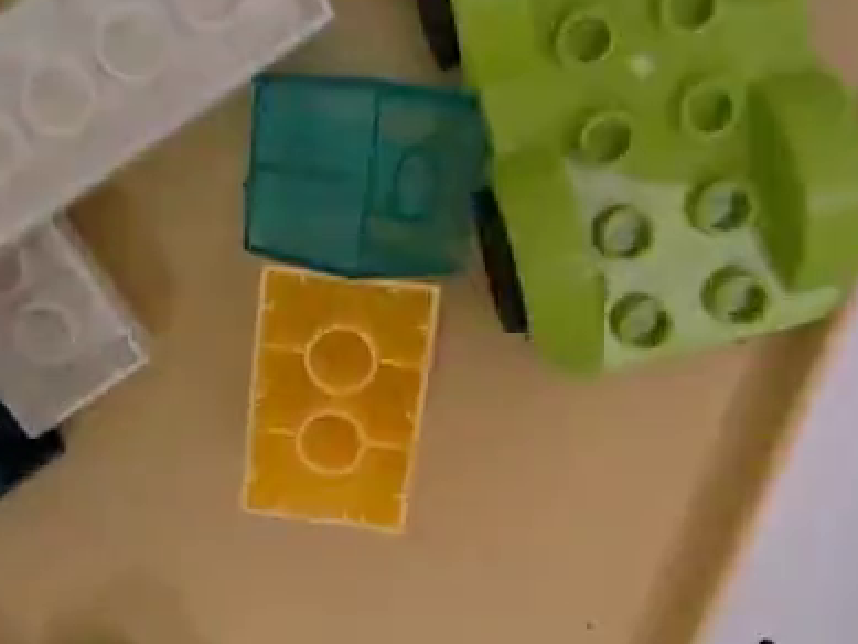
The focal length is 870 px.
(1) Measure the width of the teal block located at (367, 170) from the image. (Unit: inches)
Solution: approx. 1.7 in
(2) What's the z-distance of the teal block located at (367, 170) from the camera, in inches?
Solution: approx. 6.1 in
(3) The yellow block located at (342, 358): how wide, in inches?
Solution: approx. 1.2 in
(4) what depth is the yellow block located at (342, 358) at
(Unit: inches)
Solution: approx. 6.3 in
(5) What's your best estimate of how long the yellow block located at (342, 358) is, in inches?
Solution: approx. 1.8 in
